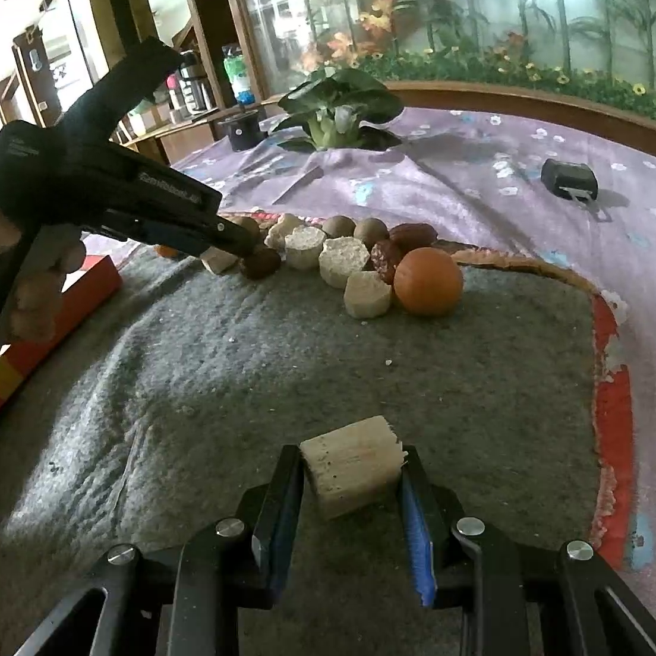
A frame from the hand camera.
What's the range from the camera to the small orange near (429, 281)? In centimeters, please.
That's 16.6 cm.
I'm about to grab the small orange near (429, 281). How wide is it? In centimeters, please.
Approximately 3.3 cm.
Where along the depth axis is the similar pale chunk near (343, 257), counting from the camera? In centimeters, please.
Roughly 20.8 cm.
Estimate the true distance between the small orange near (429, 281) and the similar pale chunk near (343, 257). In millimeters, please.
It's about 63 mm.
